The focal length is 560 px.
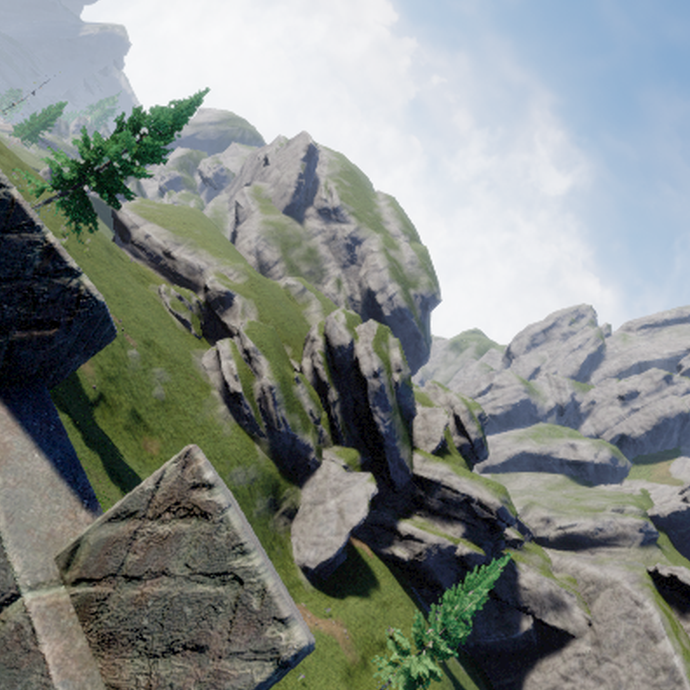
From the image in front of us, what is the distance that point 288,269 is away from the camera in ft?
261

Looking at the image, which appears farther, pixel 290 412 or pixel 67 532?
pixel 290 412

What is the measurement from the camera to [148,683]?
3.49m

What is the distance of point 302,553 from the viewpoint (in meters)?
50.5

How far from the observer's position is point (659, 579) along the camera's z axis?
60120 millimetres

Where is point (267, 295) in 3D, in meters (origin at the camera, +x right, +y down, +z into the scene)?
(-8.73, -6.11, 65.46)

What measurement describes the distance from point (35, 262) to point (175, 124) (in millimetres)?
32005

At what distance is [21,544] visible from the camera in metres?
3.69

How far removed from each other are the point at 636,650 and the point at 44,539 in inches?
2555

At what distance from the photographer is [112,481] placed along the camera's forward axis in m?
32.3

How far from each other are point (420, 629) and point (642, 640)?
96.0 ft

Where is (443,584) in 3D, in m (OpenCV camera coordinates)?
(10.14, 23.32, 59.06)

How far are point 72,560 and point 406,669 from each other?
4103 centimetres

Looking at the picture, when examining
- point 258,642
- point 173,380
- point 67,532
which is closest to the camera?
point 258,642

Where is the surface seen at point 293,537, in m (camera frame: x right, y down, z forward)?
(-4.12, 16.13, 51.94)

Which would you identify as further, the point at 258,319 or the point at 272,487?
the point at 258,319

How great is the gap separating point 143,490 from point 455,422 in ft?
216

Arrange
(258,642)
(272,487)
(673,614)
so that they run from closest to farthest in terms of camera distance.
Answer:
(258,642) < (272,487) < (673,614)

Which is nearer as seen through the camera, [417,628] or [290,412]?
[417,628]

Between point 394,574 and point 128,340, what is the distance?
34.0m

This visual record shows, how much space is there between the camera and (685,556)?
3073 inches

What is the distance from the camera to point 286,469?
181ft

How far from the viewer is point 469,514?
57839 mm
